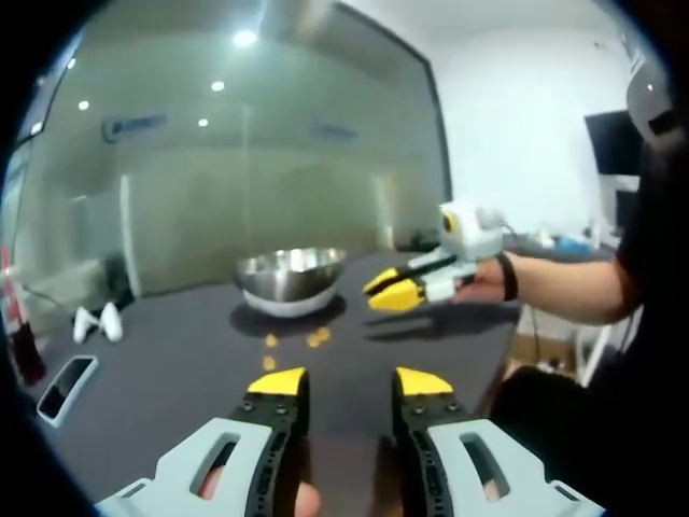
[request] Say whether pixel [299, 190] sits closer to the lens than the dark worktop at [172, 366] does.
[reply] Nope.
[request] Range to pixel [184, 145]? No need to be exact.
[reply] 19 inches.
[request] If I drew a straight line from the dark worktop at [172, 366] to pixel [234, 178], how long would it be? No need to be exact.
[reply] 24 inches.
